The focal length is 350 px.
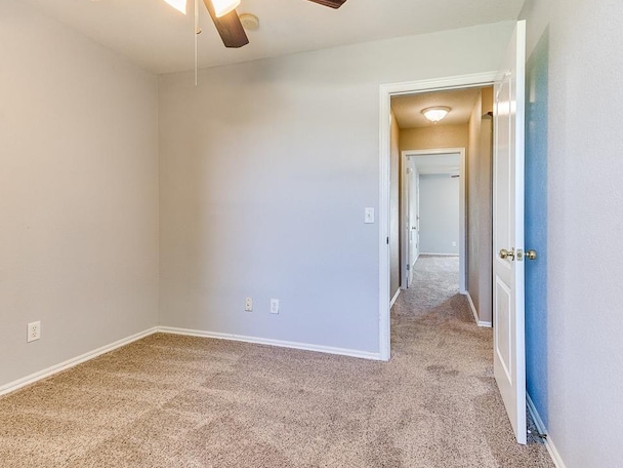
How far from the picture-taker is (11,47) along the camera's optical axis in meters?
2.08

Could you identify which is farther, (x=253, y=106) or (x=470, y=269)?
(x=470, y=269)

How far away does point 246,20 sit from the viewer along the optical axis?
7.44 ft

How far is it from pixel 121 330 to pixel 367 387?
6.72ft

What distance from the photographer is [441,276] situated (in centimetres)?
636

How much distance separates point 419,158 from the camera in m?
7.00

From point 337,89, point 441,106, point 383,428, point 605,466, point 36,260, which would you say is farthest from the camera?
point 441,106

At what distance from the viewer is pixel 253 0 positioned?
6.83 feet

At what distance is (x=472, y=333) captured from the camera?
127 inches

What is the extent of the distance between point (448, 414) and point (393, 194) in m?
2.94

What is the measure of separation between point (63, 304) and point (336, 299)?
1.95 m

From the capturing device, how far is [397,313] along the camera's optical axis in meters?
3.92

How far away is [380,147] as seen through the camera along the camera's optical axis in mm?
2575

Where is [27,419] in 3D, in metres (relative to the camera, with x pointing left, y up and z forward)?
(1.47, -0.95, 1.80)

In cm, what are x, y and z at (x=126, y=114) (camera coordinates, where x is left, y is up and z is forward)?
(154, 99, 289)

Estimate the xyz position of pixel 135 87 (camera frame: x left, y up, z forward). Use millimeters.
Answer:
(1501, 1247, 2968)

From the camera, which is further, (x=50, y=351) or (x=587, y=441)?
(x=50, y=351)

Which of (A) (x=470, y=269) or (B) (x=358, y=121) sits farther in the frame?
(A) (x=470, y=269)

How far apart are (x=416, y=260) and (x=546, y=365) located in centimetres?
707

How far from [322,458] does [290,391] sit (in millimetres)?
619

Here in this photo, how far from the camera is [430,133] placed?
5.13m

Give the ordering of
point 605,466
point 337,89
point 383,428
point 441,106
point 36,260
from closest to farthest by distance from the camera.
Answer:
point 605,466 < point 383,428 < point 36,260 < point 337,89 < point 441,106

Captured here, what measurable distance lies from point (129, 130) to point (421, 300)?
12.5 feet
